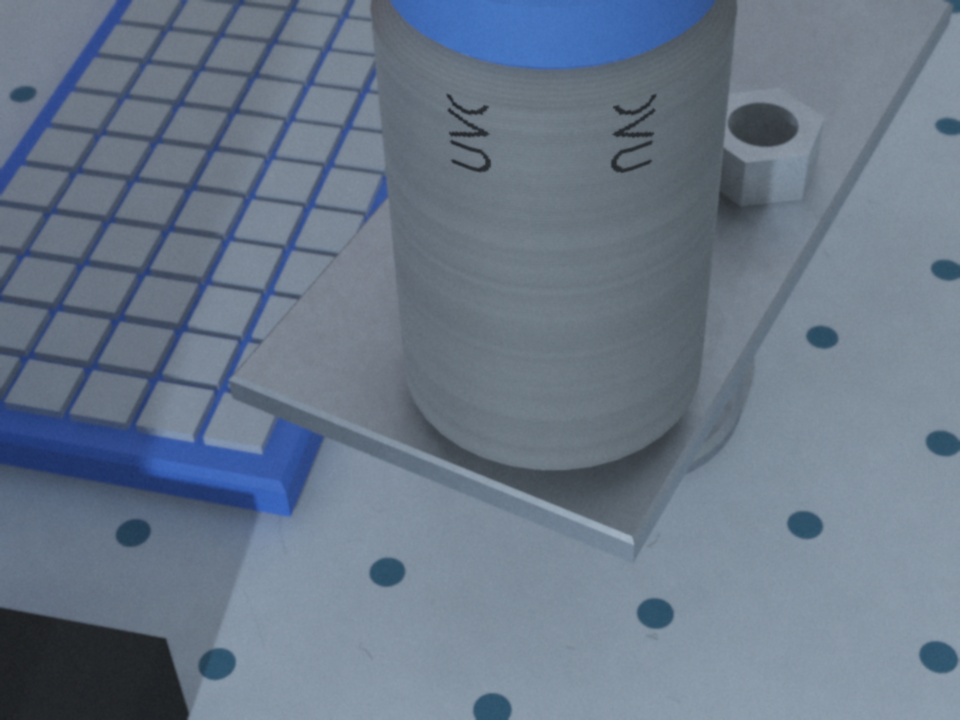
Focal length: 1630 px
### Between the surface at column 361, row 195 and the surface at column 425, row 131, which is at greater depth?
the surface at column 361, row 195

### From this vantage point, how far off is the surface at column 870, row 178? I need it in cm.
51.4 centimetres

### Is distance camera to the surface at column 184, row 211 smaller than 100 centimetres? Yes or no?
yes

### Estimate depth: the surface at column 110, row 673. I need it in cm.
35.7 centimetres

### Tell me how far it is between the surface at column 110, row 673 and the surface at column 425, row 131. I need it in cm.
15.5 centimetres

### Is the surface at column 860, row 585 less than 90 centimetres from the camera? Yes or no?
yes

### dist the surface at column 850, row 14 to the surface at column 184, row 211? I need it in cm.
20.1 centimetres

